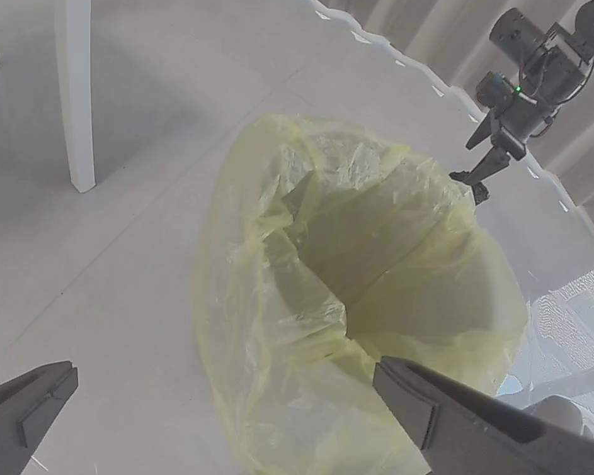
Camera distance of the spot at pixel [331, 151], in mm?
256 mm

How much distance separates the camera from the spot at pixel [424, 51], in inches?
46.7 in

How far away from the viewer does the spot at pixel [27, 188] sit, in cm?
33.8 cm

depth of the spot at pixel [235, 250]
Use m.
0.172 m

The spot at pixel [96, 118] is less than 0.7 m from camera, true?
yep

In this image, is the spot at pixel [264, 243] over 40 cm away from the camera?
nope

